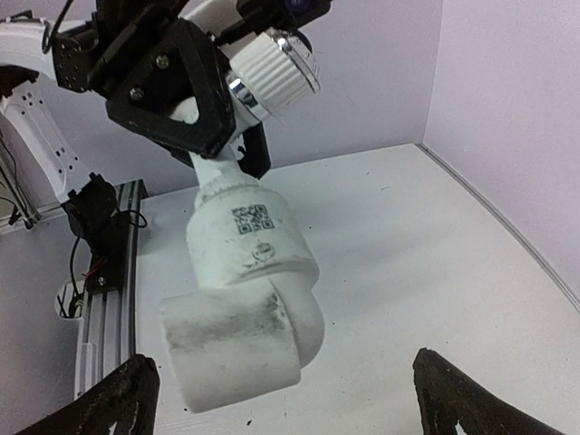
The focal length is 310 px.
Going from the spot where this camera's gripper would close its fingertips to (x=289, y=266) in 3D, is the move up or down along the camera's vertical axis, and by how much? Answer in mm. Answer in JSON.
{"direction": "up", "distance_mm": 38}

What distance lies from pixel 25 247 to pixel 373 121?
2.931 feet

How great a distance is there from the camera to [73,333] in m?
0.400

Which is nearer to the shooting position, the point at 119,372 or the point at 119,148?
the point at 119,372

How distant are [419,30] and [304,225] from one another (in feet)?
1.794

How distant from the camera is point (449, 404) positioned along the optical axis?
71 millimetres

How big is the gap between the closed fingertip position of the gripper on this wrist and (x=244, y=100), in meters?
0.108

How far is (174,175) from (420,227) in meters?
0.539

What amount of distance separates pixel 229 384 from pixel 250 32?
0.178 metres

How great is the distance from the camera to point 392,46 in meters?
0.622

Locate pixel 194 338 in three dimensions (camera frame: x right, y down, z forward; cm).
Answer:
(-2.1, 2.9, 6.9)

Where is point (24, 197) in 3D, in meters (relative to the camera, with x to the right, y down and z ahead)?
(-0.614, -0.049, 0.562)

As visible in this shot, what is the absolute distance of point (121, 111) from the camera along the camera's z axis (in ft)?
0.455

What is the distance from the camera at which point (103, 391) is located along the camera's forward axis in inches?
2.58

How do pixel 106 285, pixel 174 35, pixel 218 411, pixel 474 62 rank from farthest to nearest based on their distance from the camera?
pixel 474 62, pixel 106 285, pixel 218 411, pixel 174 35

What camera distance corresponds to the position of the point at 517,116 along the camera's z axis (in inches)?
19.04

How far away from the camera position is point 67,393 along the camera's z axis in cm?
32.4

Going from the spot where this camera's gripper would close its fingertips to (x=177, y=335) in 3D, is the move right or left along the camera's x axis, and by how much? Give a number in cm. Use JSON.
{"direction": "left", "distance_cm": 2.8}

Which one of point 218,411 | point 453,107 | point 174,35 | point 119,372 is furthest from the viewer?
point 453,107

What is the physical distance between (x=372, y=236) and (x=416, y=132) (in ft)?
1.374

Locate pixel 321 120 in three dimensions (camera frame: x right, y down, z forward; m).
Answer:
(0.087, -0.225, 0.691)

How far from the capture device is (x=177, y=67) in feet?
0.458

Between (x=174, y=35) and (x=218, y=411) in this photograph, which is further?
(x=218, y=411)

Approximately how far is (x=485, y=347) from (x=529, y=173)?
1.196 feet

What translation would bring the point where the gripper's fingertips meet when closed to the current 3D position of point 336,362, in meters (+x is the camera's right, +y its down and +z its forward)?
(0.067, 0.137, 0.279)

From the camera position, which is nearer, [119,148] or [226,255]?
[226,255]

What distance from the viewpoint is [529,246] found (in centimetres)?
50.1
